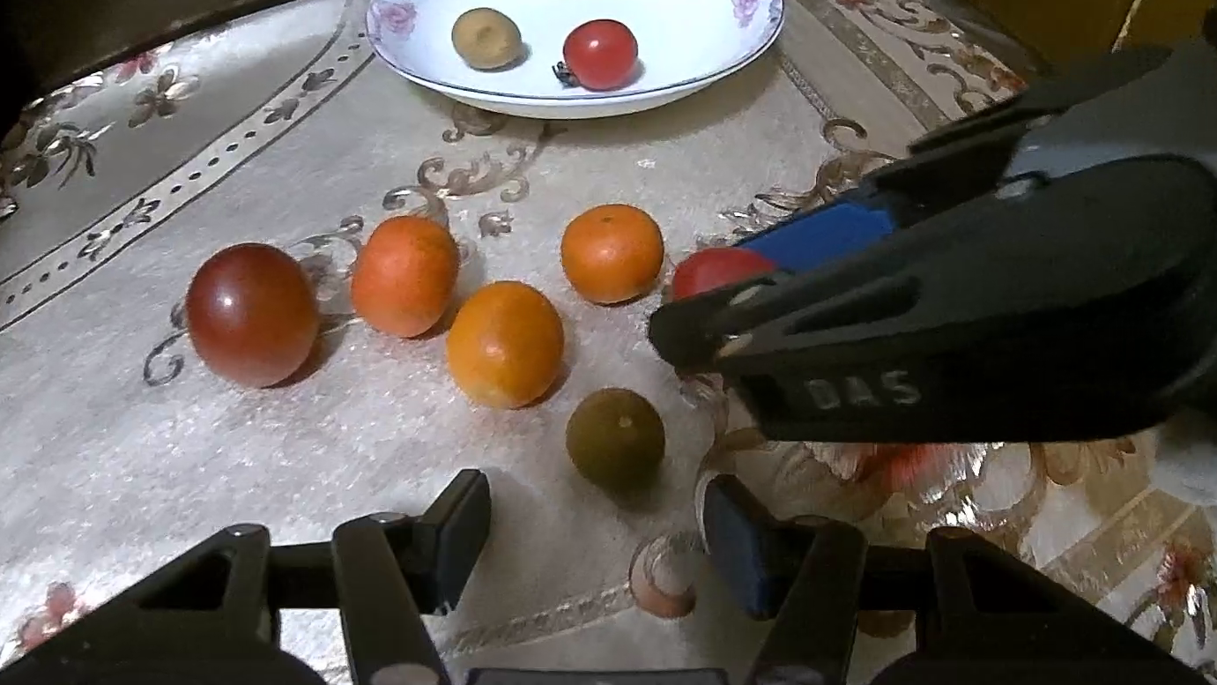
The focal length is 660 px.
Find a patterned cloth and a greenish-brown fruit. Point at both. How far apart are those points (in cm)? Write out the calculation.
Patterned cloth: at (149, 472), depth ≈ 16.1 cm
Greenish-brown fruit: at (616, 442), depth ≈ 15.1 cm
Offset across the image ≈ 14.0 cm
Depth offset = 16.1 - 15.1 = 1.0 cm
Total distance = √(offset across the image² + depth offset²) = √(14.0² + 1.0²) = 14.0 cm
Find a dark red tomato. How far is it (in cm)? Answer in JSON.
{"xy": [251, 316], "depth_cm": 15.9}
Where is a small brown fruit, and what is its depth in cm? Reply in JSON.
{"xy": [487, 38], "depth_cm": 24.7}
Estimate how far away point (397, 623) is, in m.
0.070
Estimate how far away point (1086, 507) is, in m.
0.154
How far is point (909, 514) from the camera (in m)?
0.159
